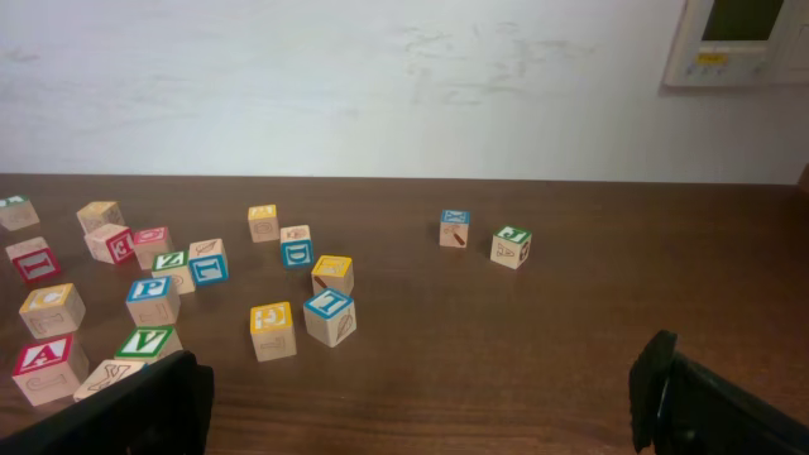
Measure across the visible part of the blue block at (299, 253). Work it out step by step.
Physical size ≈ 3.1 cm
Endpoints: (283, 256), (313, 252)
Apparent size = √((313 − 283)² + (256 − 252)²) = 30 px
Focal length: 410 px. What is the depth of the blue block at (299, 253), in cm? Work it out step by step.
Depth = focal length × physical size / apparent size = 410 × 3.1 / 30 = 42.4 cm
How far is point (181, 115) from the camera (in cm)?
60.3
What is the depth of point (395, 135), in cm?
60.9
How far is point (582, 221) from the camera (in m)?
0.518
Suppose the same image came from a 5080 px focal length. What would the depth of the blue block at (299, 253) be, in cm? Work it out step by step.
Depth = focal length × physical size / apparent size = 5080 × 3.1 / 30 = 524.9 cm
